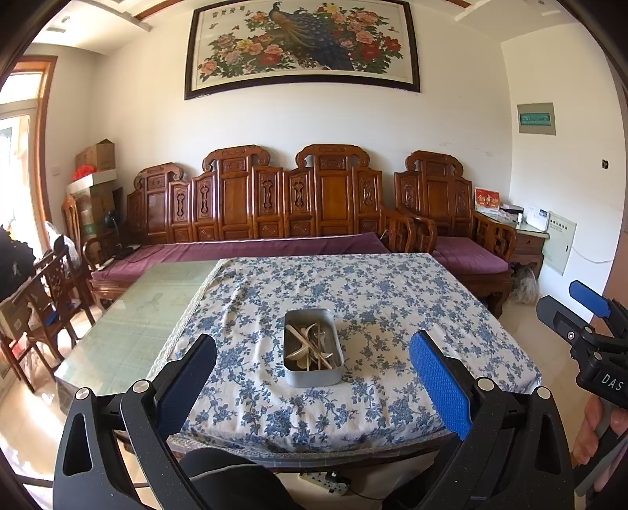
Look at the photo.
(1) Tell me if the grey metal tin is wider than 0.06 m.
Options: Yes | No
Solution: Yes
(2) Find the distance between the blue-flowered tablecloth and the camera.
Options: 1.197 m | 0.460 m | 1.930 m | 0.742 m
Solution: 0.742 m
(3) Can you tell how far the grey metal tin is from the camera?
Options: 0.433 m | 0.093 m | 0.201 m
Solution: 0.433 m
